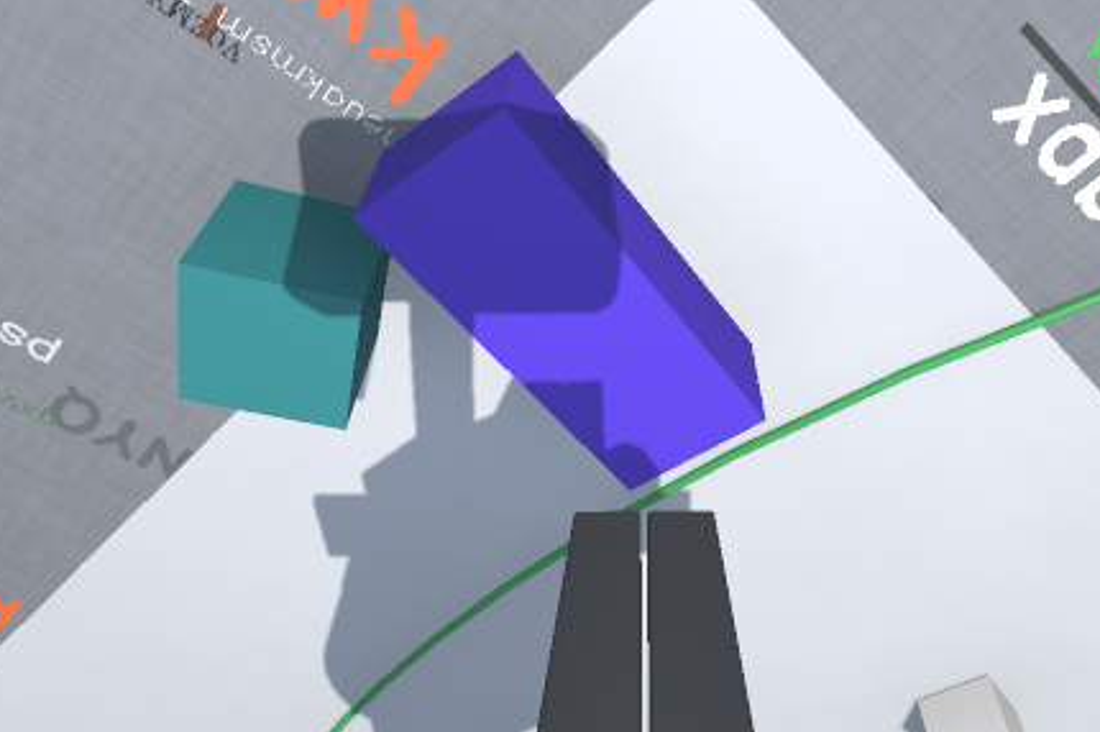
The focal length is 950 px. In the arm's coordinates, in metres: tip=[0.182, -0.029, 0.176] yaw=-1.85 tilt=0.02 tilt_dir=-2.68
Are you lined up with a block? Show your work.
Block: pixel (564, 275)
Spot straight below the gripper: (633, 142)
Offset right in the image ≈ -0.015 m
Offset up in the image ≈ -0.016 m
Image right, in the arm's axes = (cos(yaw), sin(yaw)) = (cos(-1.85), sin(-1.85)) = (-0.276, -0.961)
Image up, in the arm's axes = (-sin(yaw), cos(yaw)) = (0.961, -0.276)
Move = offset right * image right + offset up * image up = -0.015 * (-0.276, -0.961) + (-0.016) * (0.961, -0.276) = (-0.011, 0.019) m
New position = tip + move = (0.182, -0.029) + (-0.011, 0.019) = (0.171, -0.010) m
Length of the move = sqrt((-0.011)^2 + 0.019^2) = 0.022 m
Lined up (within 0.02 m)? 0.022 >= 0.02, so no
